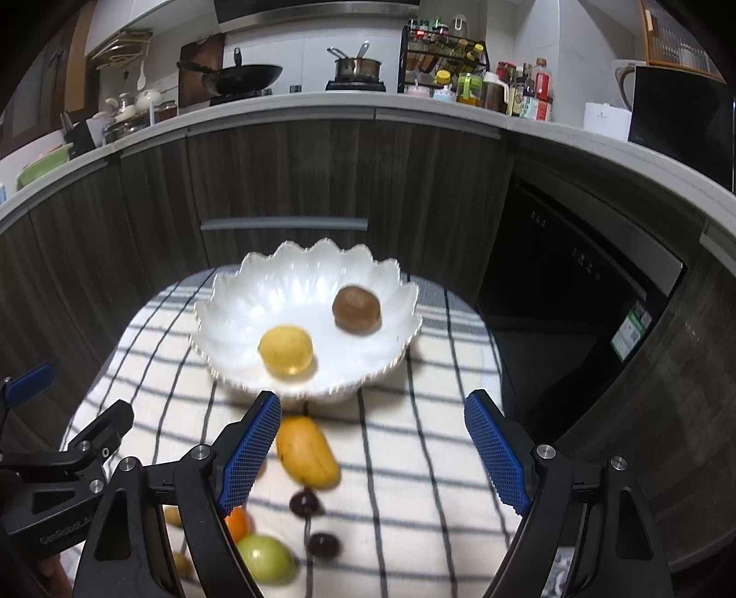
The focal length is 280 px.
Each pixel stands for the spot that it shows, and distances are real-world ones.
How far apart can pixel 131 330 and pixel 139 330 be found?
0.021 meters

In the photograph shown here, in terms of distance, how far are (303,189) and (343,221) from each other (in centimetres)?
15.6

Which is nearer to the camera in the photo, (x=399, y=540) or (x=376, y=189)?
(x=399, y=540)

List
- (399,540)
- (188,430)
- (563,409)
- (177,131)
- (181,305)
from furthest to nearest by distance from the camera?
(177,131)
(563,409)
(181,305)
(188,430)
(399,540)

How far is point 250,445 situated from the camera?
8.1cm

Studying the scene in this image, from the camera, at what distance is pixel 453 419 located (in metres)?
0.286

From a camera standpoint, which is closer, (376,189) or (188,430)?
(188,430)

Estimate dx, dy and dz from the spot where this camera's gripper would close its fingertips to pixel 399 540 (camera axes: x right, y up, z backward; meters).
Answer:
(0.023, -0.155, -0.057)

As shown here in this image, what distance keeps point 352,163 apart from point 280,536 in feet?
2.625

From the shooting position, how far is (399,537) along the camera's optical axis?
18.9 cm

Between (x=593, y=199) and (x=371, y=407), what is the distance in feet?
1.583

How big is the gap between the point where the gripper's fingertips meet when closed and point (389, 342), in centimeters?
21.6

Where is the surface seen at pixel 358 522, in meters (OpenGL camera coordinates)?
(-0.012, -0.178, -0.200)

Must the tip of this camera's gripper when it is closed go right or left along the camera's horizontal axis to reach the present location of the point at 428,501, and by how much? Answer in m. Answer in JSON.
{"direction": "right", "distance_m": 0.050}

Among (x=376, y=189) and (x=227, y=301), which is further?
(x=376, y=189)

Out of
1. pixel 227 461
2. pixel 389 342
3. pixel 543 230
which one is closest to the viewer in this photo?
pixel 227 461

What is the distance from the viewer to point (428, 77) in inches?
32.11

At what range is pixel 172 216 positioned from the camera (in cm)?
77.2

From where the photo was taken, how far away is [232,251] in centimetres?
87.5

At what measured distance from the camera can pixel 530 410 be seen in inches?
22.12

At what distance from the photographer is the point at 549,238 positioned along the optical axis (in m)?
0.501

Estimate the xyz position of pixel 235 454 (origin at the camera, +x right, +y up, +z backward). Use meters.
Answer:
(-0.042, -0.042, -0.072)

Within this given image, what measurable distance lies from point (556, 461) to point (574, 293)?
48.8 centimetres

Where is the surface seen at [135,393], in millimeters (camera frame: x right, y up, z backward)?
(-307, -99, -263)

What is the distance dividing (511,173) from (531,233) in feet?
0.699

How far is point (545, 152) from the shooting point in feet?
1.538

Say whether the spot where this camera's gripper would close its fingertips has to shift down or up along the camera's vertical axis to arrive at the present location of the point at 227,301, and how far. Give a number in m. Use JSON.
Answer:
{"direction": "up", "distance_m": 0.059}
